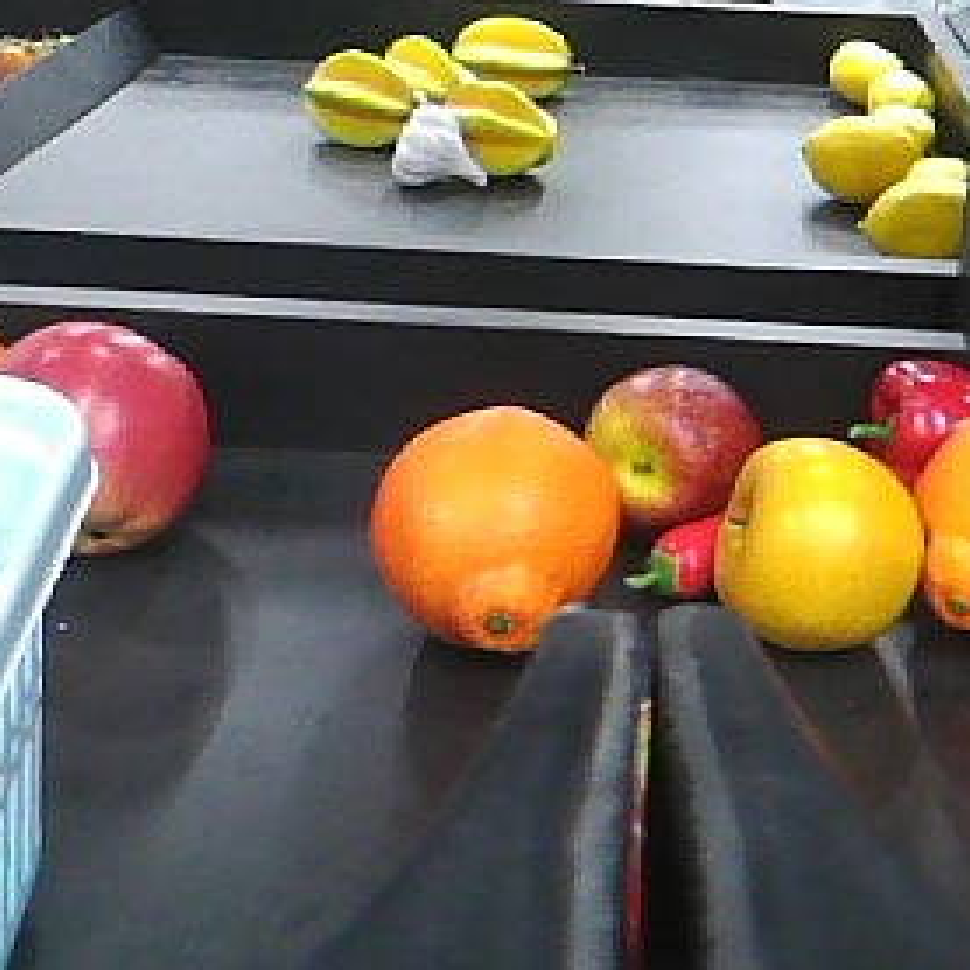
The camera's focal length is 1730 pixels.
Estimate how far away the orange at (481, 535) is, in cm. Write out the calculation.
Physical span ≈ 9.3 cm
Edge pixels: (407, 610), (577, 439)
Apparent span = √((577 − 407)² + (610 − 439)²) = 241 px
Depth = focal length × physical span / apparent span = 1730 × 9.3 / 241 = 66.8 cm
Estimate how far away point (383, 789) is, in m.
0.60
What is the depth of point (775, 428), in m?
0.84
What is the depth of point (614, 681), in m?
0.10
